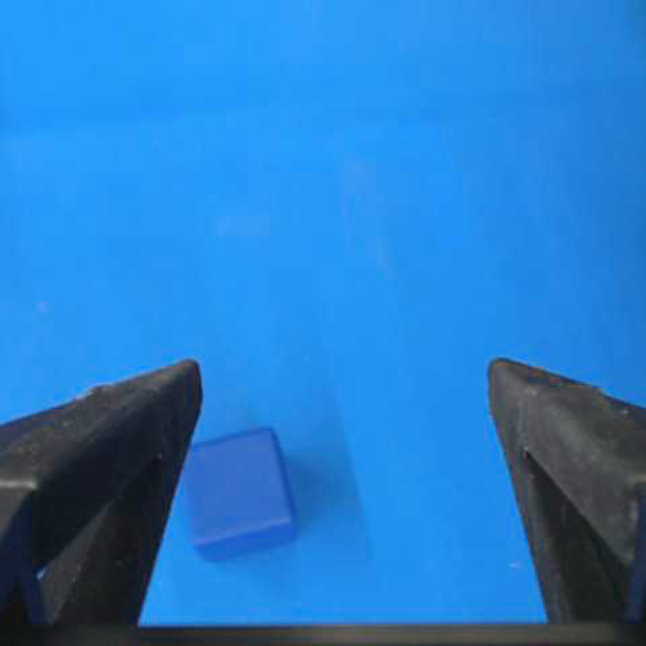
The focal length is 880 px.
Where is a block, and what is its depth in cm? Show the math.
Position in the image: (241, 493)
Edge pixels: (222, 436), (251, 551)
Apparent size = √((251 - 222)² + (551 - 436)²) = 119 px
Real size ≈ 4.9 cm
Depth = focal length · real size / apparent size = 880 · 4.9 / 119 = 36.2 cm
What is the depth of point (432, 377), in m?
0.390
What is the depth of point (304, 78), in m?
0.445
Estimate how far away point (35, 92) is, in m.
0.434
